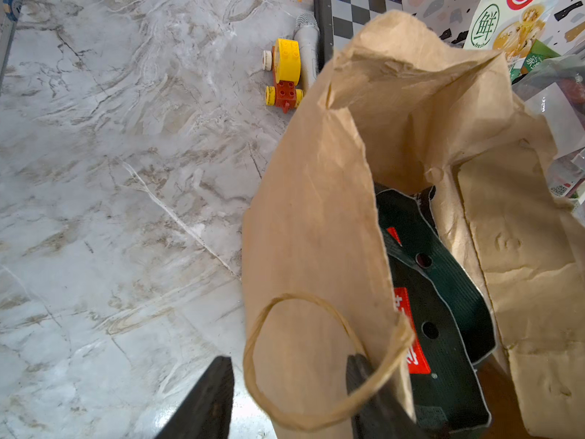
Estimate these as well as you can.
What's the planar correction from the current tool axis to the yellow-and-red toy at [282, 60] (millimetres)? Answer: The gripper should go 14 millimetres left and 131 millimetres up.
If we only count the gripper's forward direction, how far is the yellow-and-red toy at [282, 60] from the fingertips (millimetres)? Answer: Close to 364 millimetres.
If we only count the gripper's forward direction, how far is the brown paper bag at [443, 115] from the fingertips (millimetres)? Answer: Close to 104 millimetres.
